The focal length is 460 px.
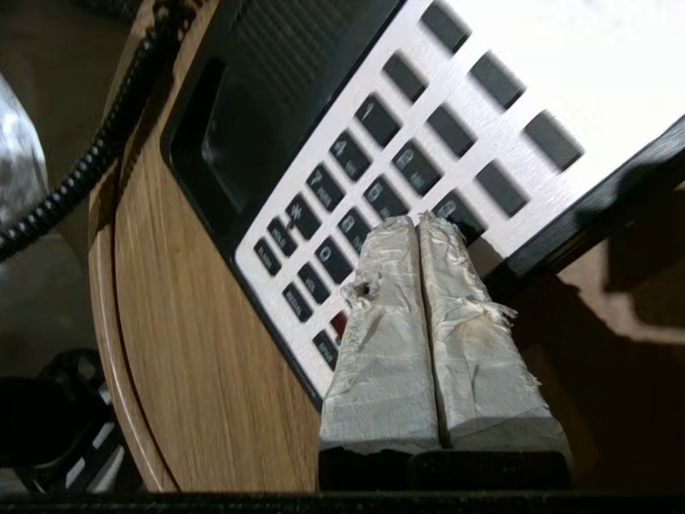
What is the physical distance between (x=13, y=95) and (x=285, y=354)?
1.185 feet

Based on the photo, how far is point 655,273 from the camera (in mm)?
142

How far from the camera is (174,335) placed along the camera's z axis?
0.277 metres

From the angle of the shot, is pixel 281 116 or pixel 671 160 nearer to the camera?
pixel 671 160

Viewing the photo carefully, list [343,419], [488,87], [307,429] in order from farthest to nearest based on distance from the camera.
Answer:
[307,429], [488,87], [343,419]

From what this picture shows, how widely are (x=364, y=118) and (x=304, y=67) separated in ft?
0.103

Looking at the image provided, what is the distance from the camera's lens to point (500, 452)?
6.4 centimetres

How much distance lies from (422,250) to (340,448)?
2.06 inches

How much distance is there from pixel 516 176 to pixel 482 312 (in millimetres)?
51

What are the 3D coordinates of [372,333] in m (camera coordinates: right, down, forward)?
(0.005, 0.014, 0.085)

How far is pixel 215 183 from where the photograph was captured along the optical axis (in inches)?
8.16

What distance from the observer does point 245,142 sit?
18.8 centimetres

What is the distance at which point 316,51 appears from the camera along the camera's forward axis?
0.155 metres

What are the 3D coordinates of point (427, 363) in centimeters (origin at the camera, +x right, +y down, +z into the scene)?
(1.5, 1.9, 7.9)

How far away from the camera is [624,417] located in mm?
151

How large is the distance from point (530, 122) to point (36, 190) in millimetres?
477

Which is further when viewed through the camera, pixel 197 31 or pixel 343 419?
pixel 197 31

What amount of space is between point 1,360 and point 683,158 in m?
0.667

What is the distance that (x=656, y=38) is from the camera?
0.324 ft

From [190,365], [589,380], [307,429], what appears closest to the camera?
[589,380]

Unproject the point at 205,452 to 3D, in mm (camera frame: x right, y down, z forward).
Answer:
(-79, 112, 268)

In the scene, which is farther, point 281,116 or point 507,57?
point 281,116

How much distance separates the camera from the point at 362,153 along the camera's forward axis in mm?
151
